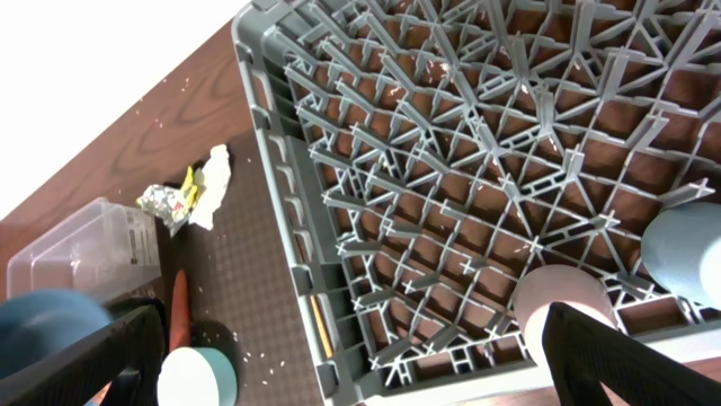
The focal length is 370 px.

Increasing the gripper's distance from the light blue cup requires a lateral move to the left.
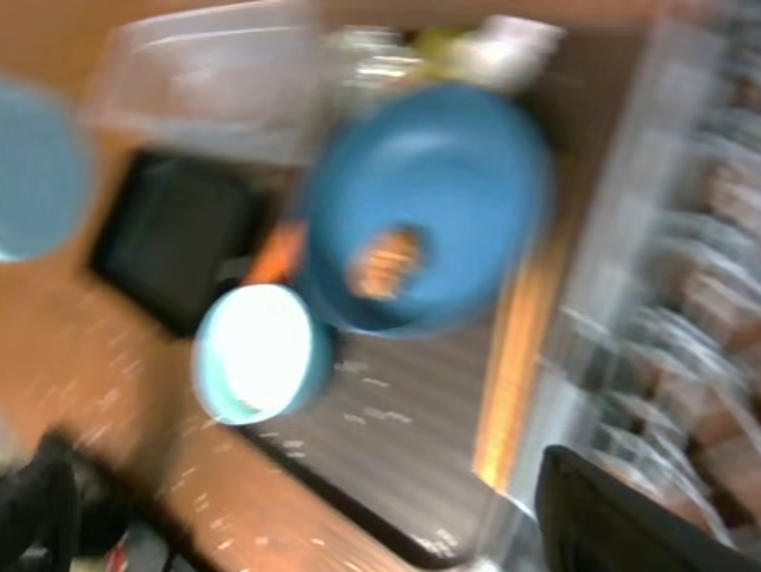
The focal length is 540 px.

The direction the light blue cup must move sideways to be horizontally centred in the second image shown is right.
